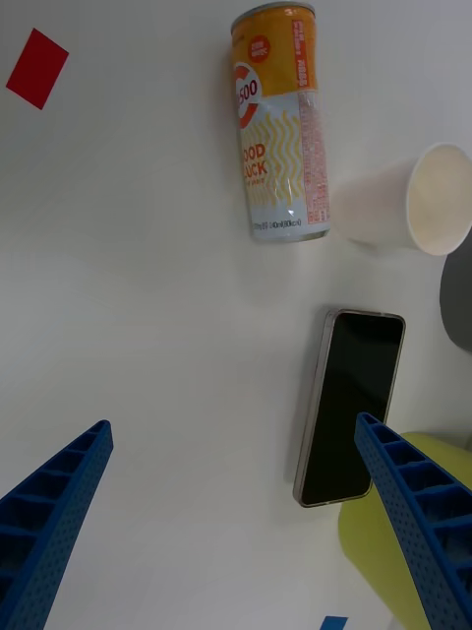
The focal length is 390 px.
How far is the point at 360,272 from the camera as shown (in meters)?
0.34

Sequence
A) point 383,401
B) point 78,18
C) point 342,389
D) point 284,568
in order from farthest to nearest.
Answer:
point 284,568, point 383,401, point 342,389, point 78,18

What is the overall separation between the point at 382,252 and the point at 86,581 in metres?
0.35

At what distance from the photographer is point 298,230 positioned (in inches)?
9.54

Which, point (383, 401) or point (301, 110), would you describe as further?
point (383, 401)

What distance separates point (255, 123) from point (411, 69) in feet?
0.62

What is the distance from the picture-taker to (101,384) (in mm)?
253

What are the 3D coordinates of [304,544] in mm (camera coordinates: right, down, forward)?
(67, 219, 367)

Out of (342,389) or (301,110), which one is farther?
(342,389)

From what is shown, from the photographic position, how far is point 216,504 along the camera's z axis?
31.2cm

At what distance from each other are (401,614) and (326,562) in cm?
8.4

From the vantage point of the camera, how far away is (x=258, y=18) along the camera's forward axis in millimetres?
213

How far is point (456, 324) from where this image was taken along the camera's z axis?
39.2 cm

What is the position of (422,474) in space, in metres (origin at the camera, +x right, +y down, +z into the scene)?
(0.056, 0.048, 0.114)

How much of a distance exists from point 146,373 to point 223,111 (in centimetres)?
18.5

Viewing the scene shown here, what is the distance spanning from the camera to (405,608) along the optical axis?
0.31m

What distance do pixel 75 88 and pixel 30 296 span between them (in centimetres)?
12.2

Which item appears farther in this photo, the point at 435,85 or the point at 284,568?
the point at 284,568

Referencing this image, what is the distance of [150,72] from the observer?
233mm

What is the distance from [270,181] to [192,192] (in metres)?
0.05

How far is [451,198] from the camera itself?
274 millimetres

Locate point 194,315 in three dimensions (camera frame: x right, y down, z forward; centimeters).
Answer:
(-2.9, 0.0, 27.4)

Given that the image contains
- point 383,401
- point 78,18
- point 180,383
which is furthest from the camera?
point 383,401
